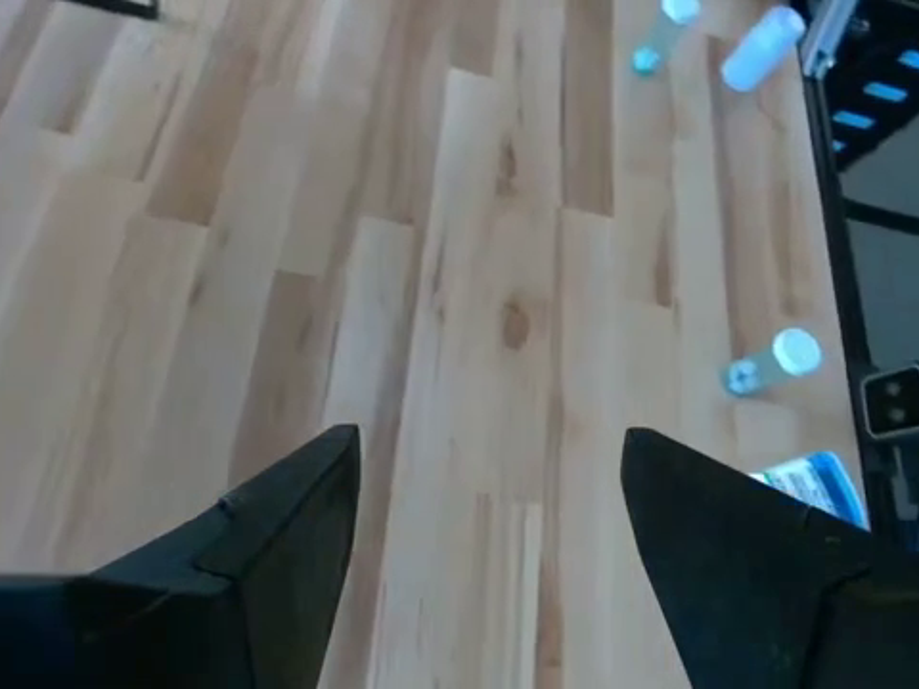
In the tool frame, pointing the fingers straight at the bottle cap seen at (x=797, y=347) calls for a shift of 196 millimetres right and 68 millimetres down.
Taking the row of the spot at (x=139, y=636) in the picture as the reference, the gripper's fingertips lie above it.
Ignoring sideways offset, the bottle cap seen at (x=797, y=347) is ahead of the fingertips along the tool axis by 247 millimetres.
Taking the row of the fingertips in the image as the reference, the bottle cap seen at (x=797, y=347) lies above it.
